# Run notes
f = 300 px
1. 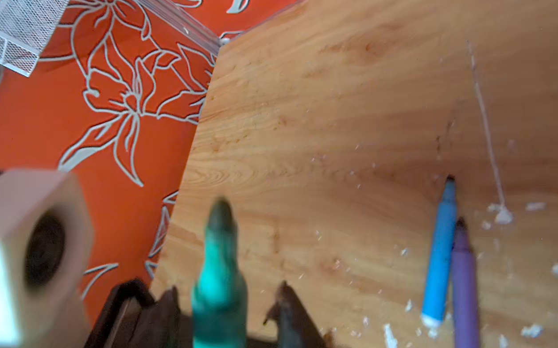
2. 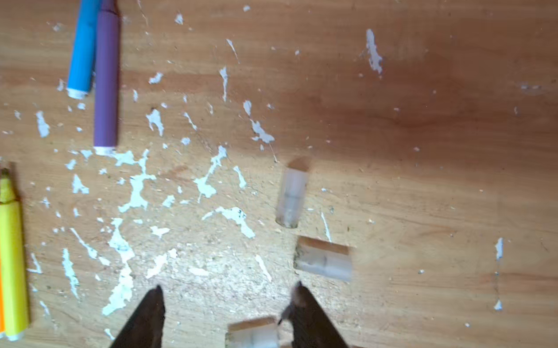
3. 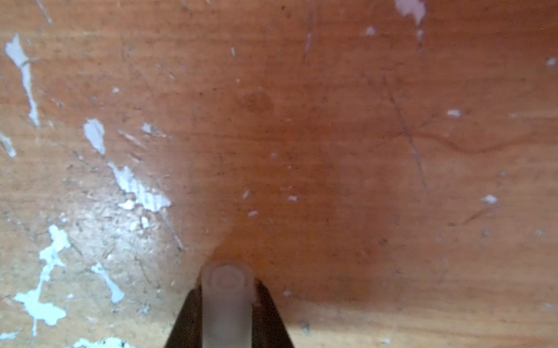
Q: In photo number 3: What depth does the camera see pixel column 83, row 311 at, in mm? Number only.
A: 97
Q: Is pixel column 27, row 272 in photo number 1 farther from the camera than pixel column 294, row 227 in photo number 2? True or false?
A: False.
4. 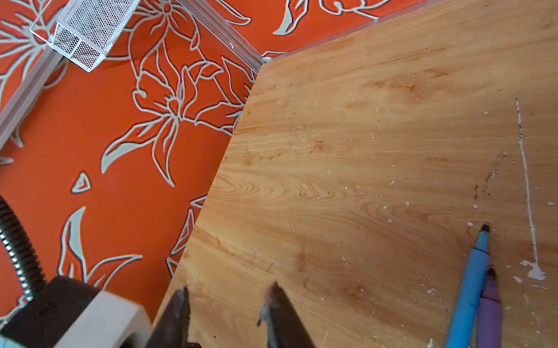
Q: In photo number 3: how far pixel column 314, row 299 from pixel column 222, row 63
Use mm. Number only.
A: 75
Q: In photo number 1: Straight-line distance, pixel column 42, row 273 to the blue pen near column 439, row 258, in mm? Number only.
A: 300
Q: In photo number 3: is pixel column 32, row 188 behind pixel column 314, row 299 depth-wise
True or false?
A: False.
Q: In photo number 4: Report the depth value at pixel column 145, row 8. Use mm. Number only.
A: 615
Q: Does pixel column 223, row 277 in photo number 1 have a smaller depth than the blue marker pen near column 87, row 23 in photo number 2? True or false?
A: True.
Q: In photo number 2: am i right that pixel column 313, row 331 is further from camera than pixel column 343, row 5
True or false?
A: False.
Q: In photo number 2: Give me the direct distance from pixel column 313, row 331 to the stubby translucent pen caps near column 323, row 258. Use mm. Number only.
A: 131
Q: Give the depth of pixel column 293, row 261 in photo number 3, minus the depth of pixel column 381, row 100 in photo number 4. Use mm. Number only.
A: -390
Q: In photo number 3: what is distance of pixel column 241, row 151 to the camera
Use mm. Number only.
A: 84
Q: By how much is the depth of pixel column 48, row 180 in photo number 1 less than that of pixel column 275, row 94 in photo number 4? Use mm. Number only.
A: 625
